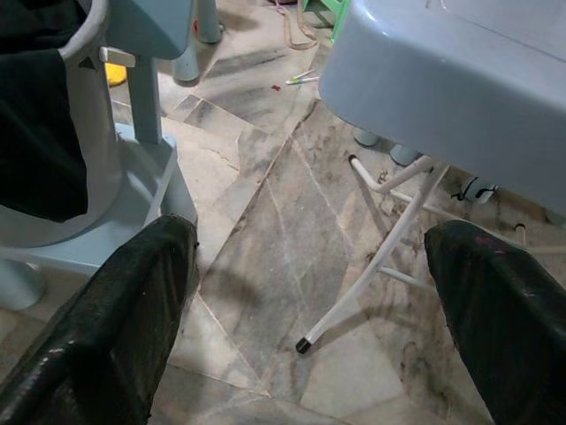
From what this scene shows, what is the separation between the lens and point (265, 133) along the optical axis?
3.669 ft

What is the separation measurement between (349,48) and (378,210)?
0.921 meters

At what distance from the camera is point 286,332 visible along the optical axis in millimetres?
810

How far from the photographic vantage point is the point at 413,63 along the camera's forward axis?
136 millimetres

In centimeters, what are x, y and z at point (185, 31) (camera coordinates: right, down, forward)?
(-13.1, -23.7, 48.0)

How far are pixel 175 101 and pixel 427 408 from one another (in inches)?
41.78

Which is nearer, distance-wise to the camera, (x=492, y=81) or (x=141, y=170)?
(x=492, y=81)

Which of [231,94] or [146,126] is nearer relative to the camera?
[146,126]

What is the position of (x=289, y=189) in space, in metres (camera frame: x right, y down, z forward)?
(0.017, -0.053, 1.018)

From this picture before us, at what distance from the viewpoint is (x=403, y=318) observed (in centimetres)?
87.7

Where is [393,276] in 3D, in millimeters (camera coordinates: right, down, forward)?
(222, 138, 729)

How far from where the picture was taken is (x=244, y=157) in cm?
105.0

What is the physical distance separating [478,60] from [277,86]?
3.874 ft

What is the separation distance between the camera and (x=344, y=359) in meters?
0.802

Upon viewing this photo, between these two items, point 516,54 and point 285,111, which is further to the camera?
point 285,111

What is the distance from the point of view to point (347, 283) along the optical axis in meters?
0.898

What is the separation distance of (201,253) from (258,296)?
17.2cm

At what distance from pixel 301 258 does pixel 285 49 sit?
0.879 m

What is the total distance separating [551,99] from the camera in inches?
5.08

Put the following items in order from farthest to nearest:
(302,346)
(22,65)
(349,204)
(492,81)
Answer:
(349,204), (302,346), (22,65), (492,81)

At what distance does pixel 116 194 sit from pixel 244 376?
17.80 inches

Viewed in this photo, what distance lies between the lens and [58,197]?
0.314 meters

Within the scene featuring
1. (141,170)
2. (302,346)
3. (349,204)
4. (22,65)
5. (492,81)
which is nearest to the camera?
(492,81)
